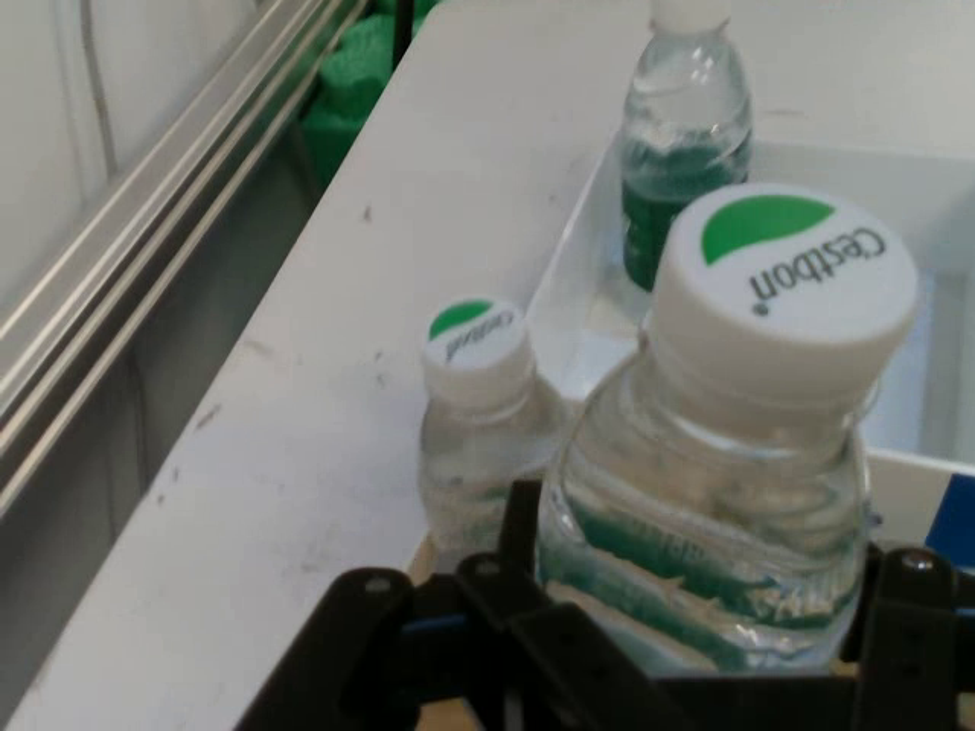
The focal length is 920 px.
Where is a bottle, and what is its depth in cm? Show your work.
Position in the image: (686, 137)
Edges: (620, 144), (750, 144)
Size in the image = 750 - 620 = 130 px
Physical size: about 5.8 cm
Depth = focal length * physical size / size in the image = 920 * 5.8 / 130 = 41.0 cm
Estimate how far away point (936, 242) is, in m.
0.490
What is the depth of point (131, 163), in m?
0.730
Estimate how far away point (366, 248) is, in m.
0.595
